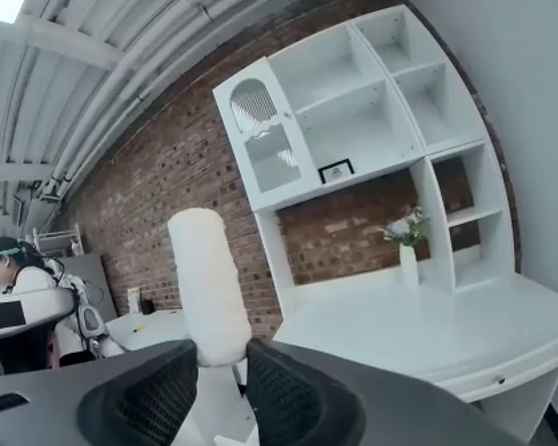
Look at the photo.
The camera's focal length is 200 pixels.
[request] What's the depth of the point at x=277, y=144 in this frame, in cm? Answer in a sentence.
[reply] The estimated depth of the point at x=277, y=144 from the camera is 81.4 centimetres.
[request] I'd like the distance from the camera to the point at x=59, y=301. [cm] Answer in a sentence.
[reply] The depth of the point at x=59, y=301 is 9.0 centimetres.
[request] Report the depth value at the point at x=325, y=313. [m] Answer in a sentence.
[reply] From the viewpoint of this photo, the point at x=325, y=313 is 0.837 metres away.
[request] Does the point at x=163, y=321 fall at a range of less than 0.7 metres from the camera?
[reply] No.
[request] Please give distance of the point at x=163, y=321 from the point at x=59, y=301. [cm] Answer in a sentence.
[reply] The direct distance between the point at x=163, y=321 and the point at x=59, y=301 works out to 140.3 centimetres.
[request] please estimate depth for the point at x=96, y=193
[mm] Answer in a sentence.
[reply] Measured from the camera, the point at x=96, y=193 is 1722 millimetres away.
